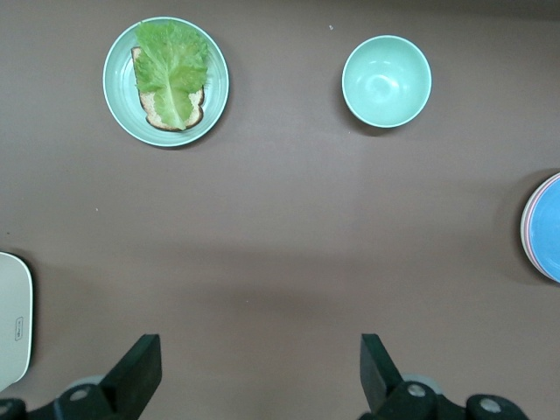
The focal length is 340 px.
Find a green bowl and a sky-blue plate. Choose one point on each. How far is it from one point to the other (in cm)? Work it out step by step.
Green bowl: pixel (386, 73), depth ≈ 53.8 cm
Sky-blue plate: pixel (119, 80), depth ≈ 54.7 cm
Offset in the image plane ≈ 43.0 cm
Depth offset = 54.7 − 53.8 = 0.9 cm
Distance = √(offset in the image plane² + depth offset²) = √(43.0² + 0.9²) = 43.0 cm
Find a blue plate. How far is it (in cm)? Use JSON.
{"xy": [543, 229], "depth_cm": 55.5}
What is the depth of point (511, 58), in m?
0.55
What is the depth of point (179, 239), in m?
0.58
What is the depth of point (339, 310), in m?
0.59
